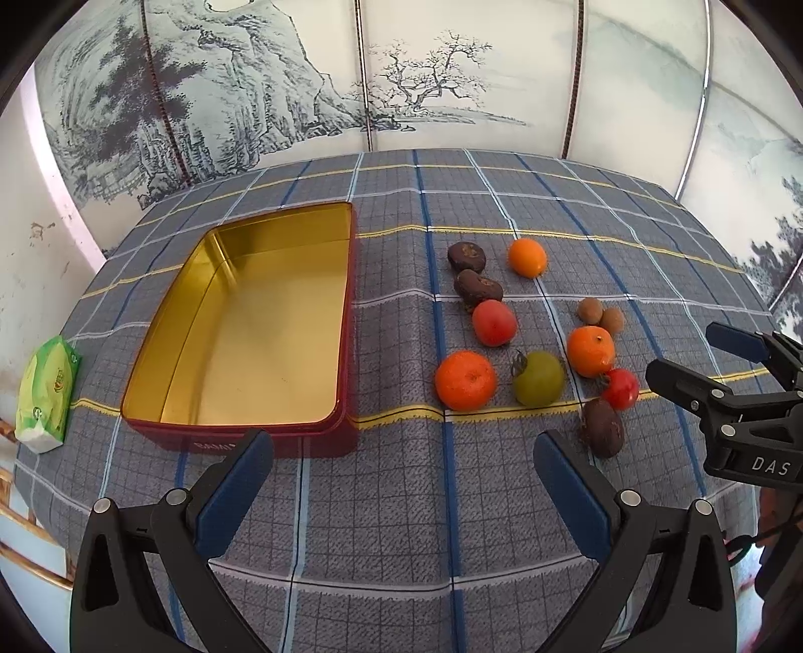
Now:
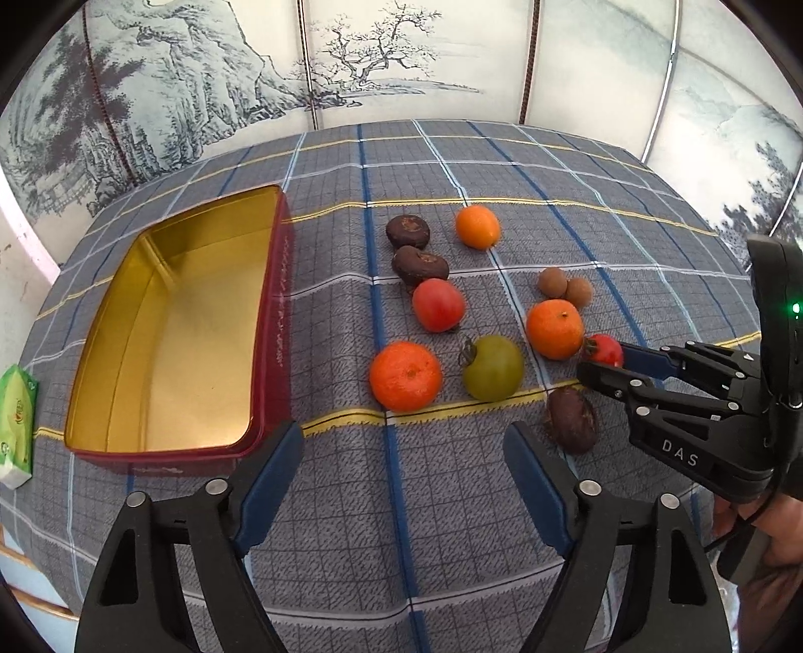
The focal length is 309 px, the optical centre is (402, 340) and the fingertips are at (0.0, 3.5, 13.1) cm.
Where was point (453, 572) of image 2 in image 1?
[493, 554]
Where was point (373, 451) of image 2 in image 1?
[434, 442]
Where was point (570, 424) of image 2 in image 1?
[602, 432]
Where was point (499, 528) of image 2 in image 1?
[535, 517]
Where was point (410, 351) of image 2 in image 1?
[472, 359]
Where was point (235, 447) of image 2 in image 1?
[316, 425]
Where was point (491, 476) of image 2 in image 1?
[531, 471]
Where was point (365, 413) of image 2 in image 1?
[428, 409]
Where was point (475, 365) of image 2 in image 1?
[525, 375]
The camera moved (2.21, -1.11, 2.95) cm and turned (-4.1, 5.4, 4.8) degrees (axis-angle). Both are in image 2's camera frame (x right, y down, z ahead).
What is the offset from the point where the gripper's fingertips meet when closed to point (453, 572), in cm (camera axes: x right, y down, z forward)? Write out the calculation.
In image 1: (493, 554)
Lens distortion: too large to triangulate
Depth by eye ~ 12.5 cm
Right of the camera ~ 2.6 cm
Down from the camera ~ 12.0 cm
From the fingertips = (right, down, depth) - fingertips = (2.6, 12.0, 12.5) - (0.0, 3.5, 13.1) = (2.6, 8.5, -0.6) cm
Between the fingers? no
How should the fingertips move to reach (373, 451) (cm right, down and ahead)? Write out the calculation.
In image 1: (434, 442)
Lens distortion: too large to triangulate
Depth by eye ~ 15.5 cm
Right of the camera ~ -1.6 cm
Down from the camera ~ 5.9 cm
From the fingertips = (right, down, depth) - fingertips = (-1.6, 5.9, 15.5) - (0.0, 3.5, 13.1) = (-1.6, 2.4, 2.4) cm
Between the fingers? no
